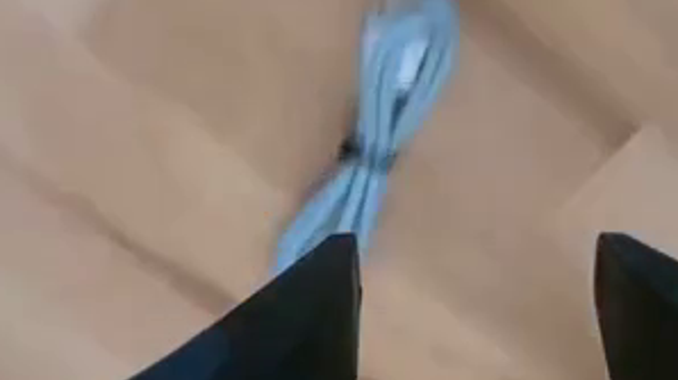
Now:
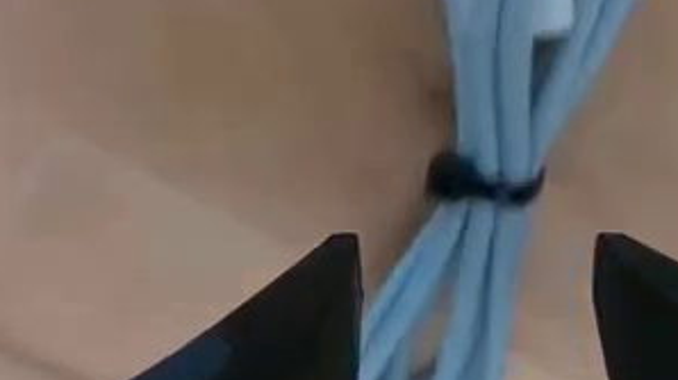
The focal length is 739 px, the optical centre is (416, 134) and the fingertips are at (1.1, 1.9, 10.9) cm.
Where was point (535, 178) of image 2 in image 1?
[392, 155]
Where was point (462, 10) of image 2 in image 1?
[364, 72]
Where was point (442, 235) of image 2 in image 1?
[341, 182]
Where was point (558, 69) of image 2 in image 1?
[415, 102]
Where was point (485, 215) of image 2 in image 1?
[363, 174]
